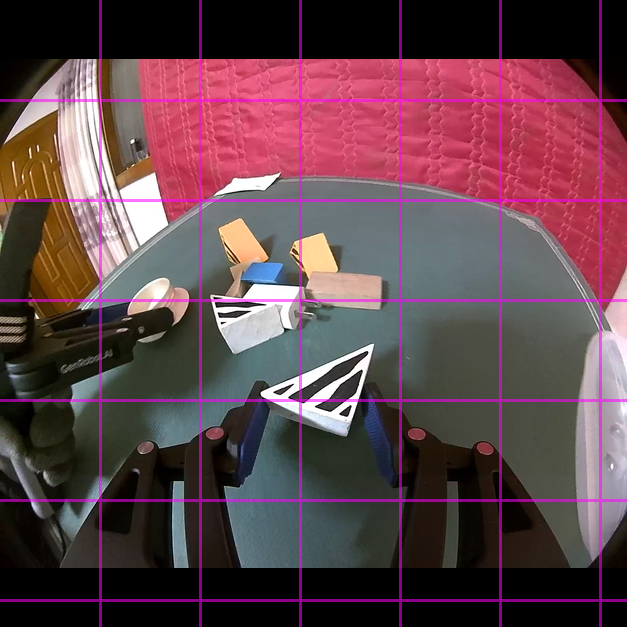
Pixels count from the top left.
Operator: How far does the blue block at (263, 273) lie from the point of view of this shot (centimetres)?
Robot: 18.7
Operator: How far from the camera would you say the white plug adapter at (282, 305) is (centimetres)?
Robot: 16.7
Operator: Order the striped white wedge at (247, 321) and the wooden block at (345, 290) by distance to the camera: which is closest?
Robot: striped white wedge
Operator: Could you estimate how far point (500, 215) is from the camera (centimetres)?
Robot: 32.4
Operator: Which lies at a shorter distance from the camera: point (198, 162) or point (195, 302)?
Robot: point (195, 302)
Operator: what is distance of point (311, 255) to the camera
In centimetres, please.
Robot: 21.8
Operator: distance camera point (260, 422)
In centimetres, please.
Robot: 9.4
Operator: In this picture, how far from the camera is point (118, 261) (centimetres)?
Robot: 149.8
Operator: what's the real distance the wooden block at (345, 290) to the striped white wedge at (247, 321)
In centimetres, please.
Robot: 7.8
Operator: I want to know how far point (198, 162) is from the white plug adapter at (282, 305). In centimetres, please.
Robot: 72.8
